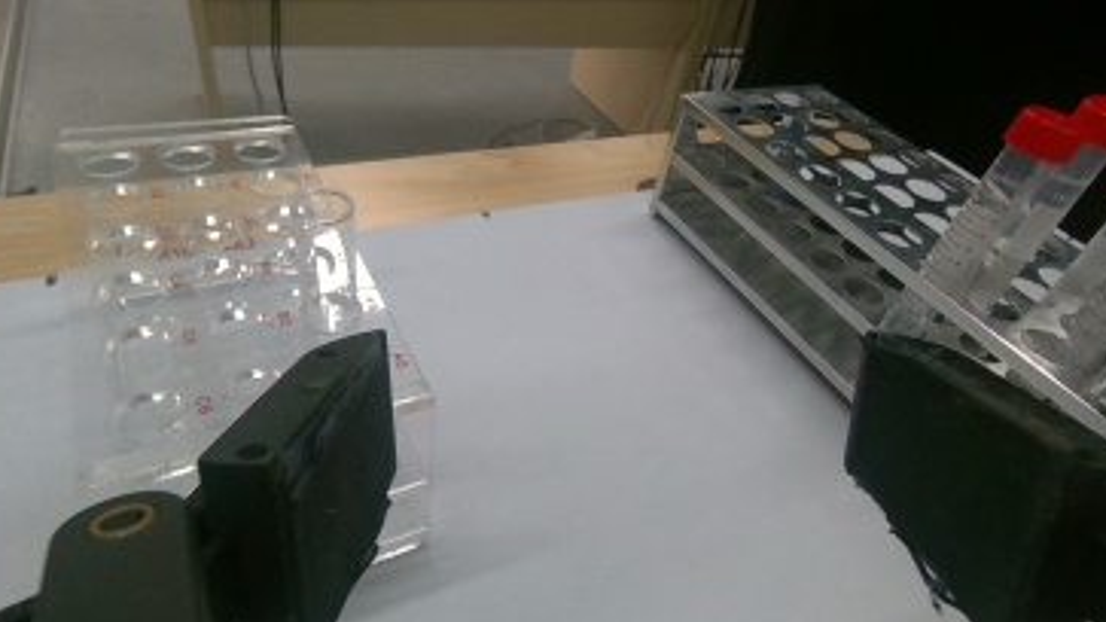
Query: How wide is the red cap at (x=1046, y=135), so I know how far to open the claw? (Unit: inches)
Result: Approx. 0.8 in
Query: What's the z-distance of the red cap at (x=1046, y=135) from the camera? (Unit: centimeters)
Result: Approx. 21.2 cm
